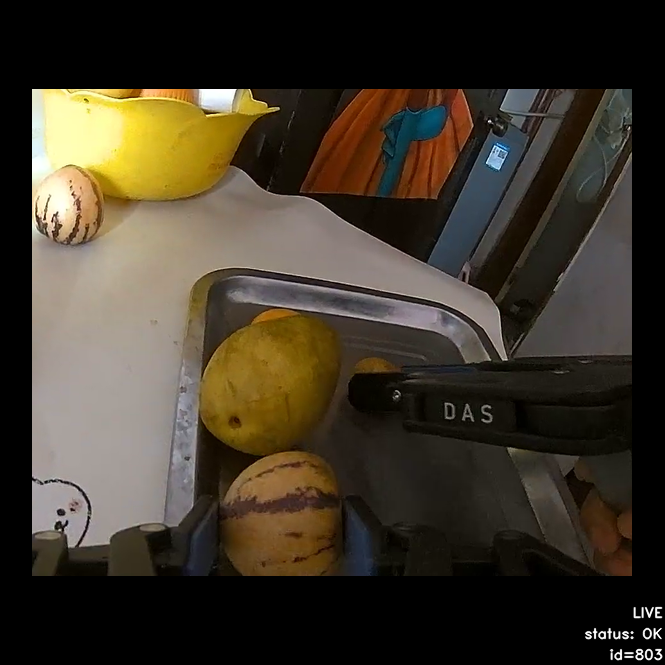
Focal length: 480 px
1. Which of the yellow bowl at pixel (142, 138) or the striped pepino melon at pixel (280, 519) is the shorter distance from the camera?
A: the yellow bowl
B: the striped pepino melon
B
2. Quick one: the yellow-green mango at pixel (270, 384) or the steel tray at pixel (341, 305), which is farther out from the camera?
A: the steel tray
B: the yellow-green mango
A
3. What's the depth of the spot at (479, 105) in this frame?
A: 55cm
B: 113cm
B
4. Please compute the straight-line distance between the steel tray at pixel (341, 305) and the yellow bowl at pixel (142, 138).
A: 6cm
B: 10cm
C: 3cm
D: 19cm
D
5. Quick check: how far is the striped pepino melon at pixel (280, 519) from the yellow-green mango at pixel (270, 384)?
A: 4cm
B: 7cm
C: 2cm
B
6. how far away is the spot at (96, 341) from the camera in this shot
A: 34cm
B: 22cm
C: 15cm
B
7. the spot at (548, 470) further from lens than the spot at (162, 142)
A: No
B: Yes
A
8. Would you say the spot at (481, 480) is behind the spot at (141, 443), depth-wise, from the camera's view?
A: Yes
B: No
A
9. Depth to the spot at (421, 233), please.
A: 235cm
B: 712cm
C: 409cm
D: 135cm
D
